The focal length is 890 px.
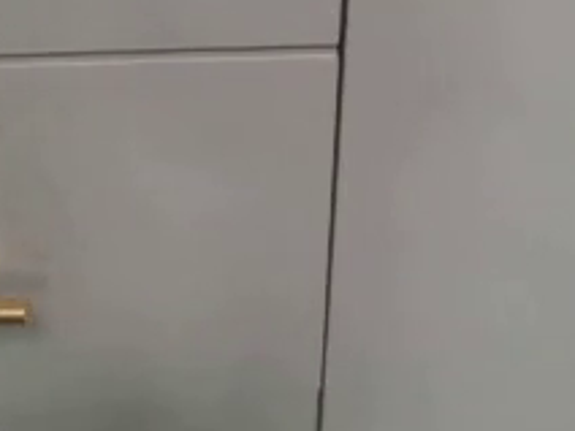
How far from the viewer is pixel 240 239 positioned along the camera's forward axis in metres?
0.372

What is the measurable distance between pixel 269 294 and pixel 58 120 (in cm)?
13.5

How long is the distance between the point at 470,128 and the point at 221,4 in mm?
109

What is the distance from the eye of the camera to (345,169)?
344 millimetres

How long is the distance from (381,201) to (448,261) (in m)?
0.053

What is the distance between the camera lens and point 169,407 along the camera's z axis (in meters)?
0.477

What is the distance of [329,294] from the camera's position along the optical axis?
40.6cm

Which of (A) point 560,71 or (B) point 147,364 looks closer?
(A) point 560,71

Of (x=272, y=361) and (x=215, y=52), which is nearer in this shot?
(x=215, y=52)

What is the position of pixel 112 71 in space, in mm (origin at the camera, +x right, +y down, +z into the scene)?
(-61, -50, 298)

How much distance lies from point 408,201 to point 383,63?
0.248ft

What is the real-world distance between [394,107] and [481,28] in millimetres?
43

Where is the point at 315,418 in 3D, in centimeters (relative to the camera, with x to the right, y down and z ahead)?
(1.5, 11.1, 49.7)

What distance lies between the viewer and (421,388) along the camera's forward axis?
0.477 m

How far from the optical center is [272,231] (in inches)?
14.53

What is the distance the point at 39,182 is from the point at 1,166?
0.016 meters

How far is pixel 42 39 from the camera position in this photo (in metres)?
0.286

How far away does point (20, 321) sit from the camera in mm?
370

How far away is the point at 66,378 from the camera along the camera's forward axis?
1.473ft

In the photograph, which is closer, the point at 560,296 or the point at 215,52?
the point at 215,52

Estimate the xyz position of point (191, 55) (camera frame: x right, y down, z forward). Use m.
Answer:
(-0.033, -0.055, 0.297)
